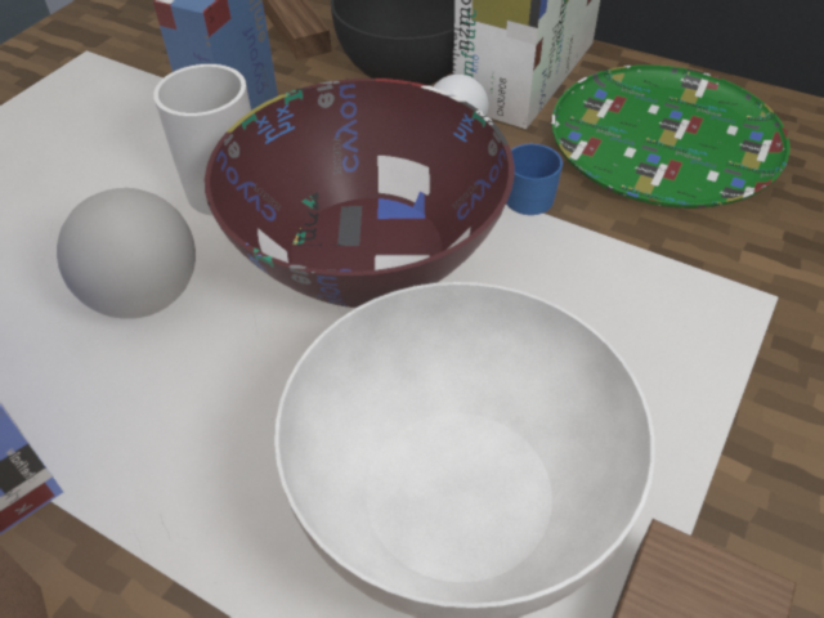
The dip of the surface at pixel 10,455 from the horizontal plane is 90°.
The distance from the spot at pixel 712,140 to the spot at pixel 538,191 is 0.140 meters.
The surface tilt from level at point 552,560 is 43°.
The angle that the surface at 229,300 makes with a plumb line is 90°.
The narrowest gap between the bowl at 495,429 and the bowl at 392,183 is 0.011 meters.
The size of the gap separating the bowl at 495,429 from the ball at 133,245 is 0.102 meters.
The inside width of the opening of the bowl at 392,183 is 0.151 meters.
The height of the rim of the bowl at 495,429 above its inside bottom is 0.057 meters.
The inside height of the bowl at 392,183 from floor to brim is 0.060 meters.
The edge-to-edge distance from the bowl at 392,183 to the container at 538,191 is 0.022 meters.
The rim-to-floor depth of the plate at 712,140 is 0.008 meters.
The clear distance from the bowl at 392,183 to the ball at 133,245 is 0.018 meters.
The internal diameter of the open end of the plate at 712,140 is 0.144 meters.
